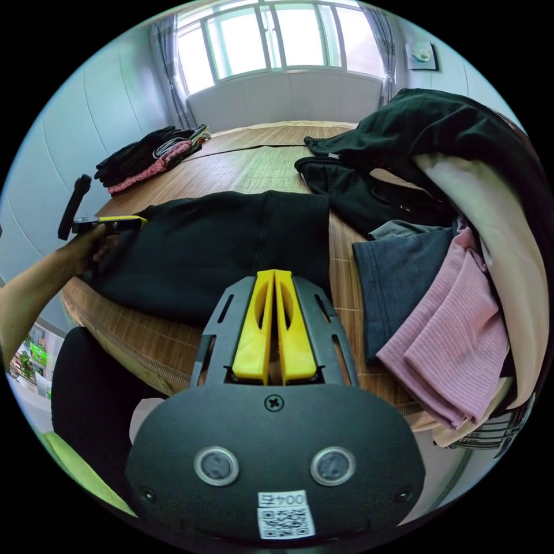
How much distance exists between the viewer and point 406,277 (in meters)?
0.142

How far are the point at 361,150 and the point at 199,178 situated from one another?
0.446 m

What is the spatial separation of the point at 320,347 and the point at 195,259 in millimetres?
185

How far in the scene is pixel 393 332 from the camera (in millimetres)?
125

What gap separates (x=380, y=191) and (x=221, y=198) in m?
0.303

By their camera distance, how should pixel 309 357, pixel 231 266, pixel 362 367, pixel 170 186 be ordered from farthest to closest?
pixel 170 186 → pixel 231 266 → pixel 362 367 → pixel 309 357

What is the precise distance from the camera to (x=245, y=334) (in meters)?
0.074

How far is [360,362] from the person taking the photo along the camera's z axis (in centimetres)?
13.1

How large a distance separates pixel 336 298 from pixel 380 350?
0.072m

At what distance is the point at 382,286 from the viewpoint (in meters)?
0.152

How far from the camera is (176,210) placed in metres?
0.246

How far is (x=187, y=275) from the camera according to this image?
0.178 meters

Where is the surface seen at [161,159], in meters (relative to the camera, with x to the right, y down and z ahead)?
(-0.524, -0.543, 0.478)

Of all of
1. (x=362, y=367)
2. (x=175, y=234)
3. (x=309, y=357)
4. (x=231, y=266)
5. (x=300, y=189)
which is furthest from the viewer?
(x=300, y=189)

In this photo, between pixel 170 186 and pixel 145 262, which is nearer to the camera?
pixel 145 262

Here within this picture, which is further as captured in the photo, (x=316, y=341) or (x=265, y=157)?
(x=265, y=157)

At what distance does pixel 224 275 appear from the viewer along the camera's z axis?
17.3 cm

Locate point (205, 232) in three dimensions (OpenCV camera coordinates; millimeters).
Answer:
(-105, -70, 212)

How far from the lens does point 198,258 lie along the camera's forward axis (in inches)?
7.48

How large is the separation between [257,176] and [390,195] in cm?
30.7

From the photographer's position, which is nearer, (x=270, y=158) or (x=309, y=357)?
(x=309, y=357)

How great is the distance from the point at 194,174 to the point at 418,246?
0.620 meters

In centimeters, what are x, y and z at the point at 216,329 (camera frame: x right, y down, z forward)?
(-3.1, 2.4, 7.5)
